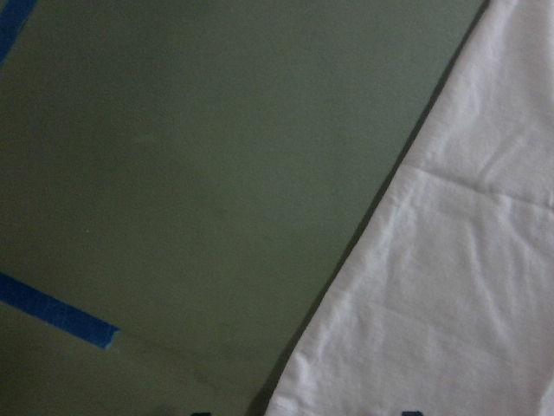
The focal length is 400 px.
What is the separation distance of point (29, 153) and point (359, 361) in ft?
0.52

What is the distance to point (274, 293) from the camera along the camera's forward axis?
0.17m

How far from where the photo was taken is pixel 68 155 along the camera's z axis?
162 millimetres

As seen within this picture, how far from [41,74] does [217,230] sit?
95 millimetres

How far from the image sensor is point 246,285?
16.7 centimetres

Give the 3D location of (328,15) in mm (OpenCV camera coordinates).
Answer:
(22, -83, 171)

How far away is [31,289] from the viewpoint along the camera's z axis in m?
0.16

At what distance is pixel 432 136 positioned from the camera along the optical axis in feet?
0.57

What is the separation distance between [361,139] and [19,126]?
0.14 meters

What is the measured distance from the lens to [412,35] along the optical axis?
173mm

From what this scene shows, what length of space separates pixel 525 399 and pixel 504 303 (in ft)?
0.14

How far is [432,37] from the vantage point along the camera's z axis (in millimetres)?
174

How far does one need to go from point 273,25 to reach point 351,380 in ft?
0.50

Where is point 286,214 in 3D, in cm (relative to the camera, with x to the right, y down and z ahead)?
(0.4, 0.2, 16.8)

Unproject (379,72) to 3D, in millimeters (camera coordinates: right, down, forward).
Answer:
(44, -59, 172)

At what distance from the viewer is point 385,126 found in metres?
0.17

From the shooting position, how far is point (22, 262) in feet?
0.53

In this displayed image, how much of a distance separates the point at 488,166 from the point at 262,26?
0.374 ft
